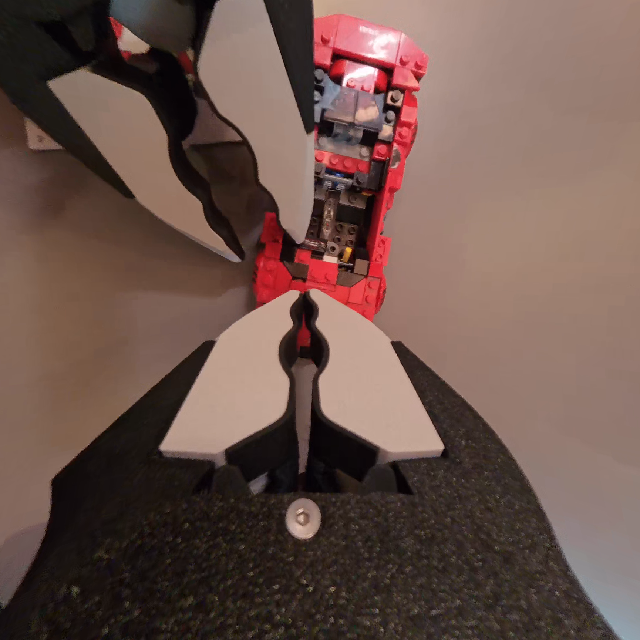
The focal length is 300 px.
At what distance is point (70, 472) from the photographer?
0.171 m

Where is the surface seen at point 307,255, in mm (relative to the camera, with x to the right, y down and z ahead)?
(-7, -35, 160)

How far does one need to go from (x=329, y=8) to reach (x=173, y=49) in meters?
0.117

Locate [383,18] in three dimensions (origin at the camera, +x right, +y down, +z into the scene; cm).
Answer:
(3.8, -17.9, 17.3)

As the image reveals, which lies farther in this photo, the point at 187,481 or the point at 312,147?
the point at 312,147

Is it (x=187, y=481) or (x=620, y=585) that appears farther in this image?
(x=620, y=585)

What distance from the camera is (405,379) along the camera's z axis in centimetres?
8.4

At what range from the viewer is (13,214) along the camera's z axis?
15.5 cm

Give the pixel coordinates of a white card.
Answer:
(42, 142)

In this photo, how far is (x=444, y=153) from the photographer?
0.613 feet

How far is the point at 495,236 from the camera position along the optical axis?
0.646ft

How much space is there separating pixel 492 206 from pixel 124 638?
0.776 feet

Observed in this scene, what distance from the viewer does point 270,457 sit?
7.2 cm

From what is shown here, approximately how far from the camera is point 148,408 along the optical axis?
7.2 centimetres

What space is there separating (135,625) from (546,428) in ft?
0.832

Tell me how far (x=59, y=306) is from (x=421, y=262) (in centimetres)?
21.7

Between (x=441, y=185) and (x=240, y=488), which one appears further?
(x=441, y=185)

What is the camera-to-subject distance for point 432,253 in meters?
0.192
